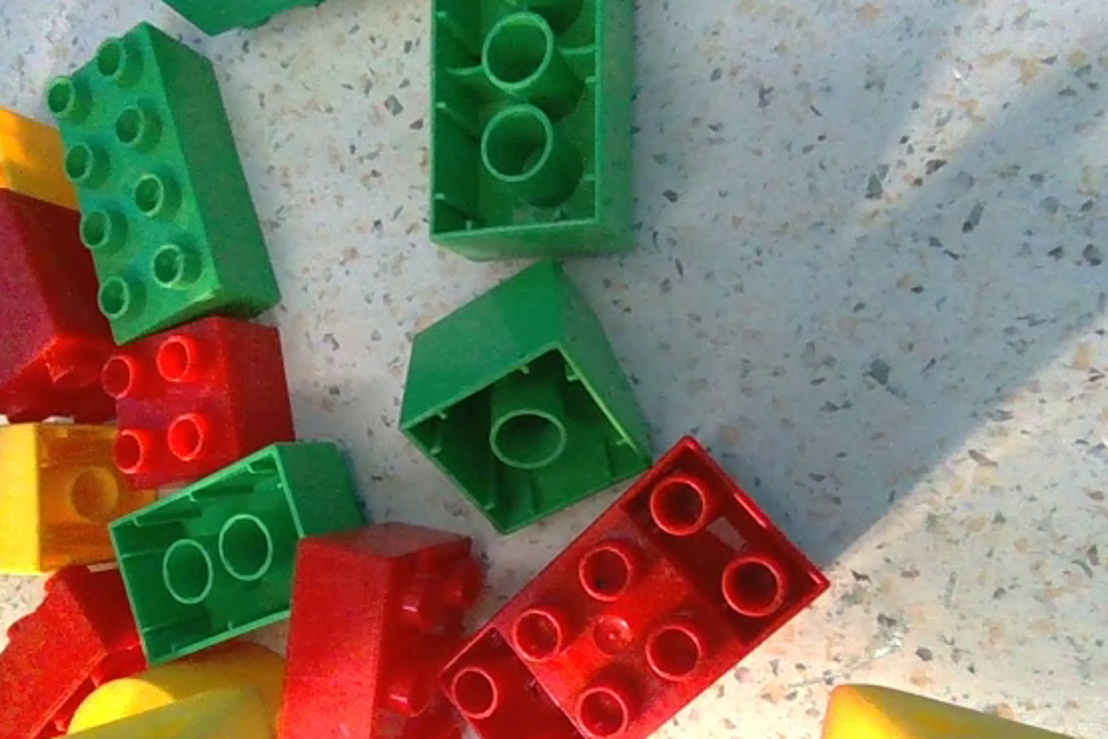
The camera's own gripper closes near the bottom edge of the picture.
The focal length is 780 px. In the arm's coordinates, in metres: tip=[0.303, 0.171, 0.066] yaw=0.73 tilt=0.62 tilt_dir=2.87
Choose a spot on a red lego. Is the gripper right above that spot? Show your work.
Red lego: at (683, 578)
Spot straight below the gripper: (625, 659)
Error right in the image ≈ 0.010 m
Error up in the image ≈ 0.014 m
Image right, in the arm's axes = (cos(yaw), sin(yaw)) = (cos(0.73), sin(0.73)) = (0.745, 0.667)
Image up, in the arm's axes = (-sin(yaw), cos(yaw)) = (-0.667, 0.745)
Move = error right · image right + error up · image up = 0.010 · (0.745, 0.667) + 0.014 · (-0.667, 0.745) = (-0.002, 0.017) m
Target = tip + move = (0.303, 0.171) + (-0.002, 0.017) = (0.301, 0.188) m
Distance to move = √((-0.002)² + 0.017²) = 0.017 m
Lined up (within 0.02 m)? 0.017 < 0.02, so yes
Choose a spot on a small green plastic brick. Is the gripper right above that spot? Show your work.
Small green plastic brick: at (520, 404)
Spot straight below the gripper: (625, 659)
Error right in the image ≈ -0.016 m
Error up in the image ≈ 0.042 m
Image right, in the arm's axes = (cos(yaw), sin(yaw)) = (cos(0.73), sin(0.73)) = (0.745, 0.667)
Image up, in the arm's axes = (-sin(yaw), cos(yaw)) = (-0.667, 0.745)
Move = error right · image right + error up · image up = -0.016 · (0.745, 0.667) + 0.042 · (-0.667, 0.745) = (-0.040, 0.021) m
Target = tip + move = (0.303, 0.171) + (-0.040, 0.021) = (0.263, 0.192) m
Distance to move = √((-0.040)² + 0.021²) = 0.045 m
Lined up (within 0.02 m)? 0.045 ≥ 0.02, so no
